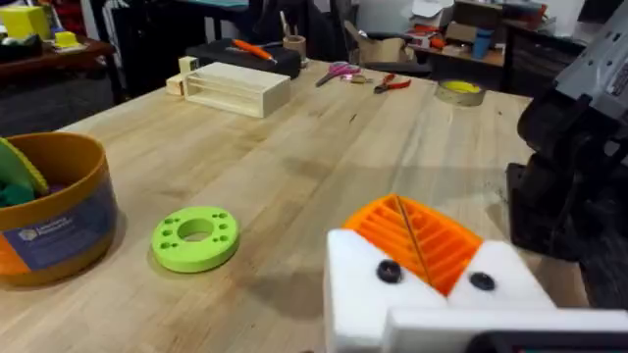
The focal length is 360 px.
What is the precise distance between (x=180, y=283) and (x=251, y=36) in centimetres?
147.9

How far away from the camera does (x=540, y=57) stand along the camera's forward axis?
1360 mm

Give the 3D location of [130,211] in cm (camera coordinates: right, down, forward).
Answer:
(-21.7, 3.7, 42.9)

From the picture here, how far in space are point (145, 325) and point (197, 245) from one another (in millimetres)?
84

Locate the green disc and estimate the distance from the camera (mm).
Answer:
[196,236], 393 mm

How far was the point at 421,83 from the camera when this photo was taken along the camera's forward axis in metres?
0.904

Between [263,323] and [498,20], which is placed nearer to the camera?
[263,323]

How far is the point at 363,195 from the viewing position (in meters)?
0.483

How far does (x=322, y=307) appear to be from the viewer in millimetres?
330

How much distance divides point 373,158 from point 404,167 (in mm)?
51

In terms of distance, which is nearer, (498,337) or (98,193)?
(498,337)

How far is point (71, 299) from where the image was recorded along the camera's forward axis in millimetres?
322

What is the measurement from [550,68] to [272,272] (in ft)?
4.665

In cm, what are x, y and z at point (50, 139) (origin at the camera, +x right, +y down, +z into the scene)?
(-27.7, -4.3, 37.9)

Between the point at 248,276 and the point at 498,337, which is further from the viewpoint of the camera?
the point at 248,276

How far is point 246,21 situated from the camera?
5.304 ft

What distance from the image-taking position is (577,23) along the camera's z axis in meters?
2.093

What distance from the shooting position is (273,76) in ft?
2.358

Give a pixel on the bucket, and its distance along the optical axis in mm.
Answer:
(49, 216), 295 mm
